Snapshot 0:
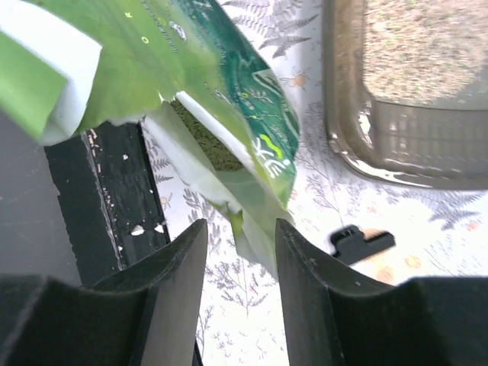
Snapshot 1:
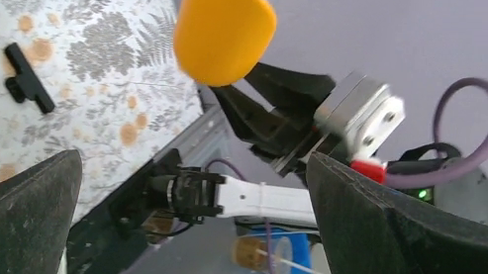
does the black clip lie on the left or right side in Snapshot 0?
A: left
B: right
B
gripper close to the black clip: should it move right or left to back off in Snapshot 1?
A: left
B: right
B
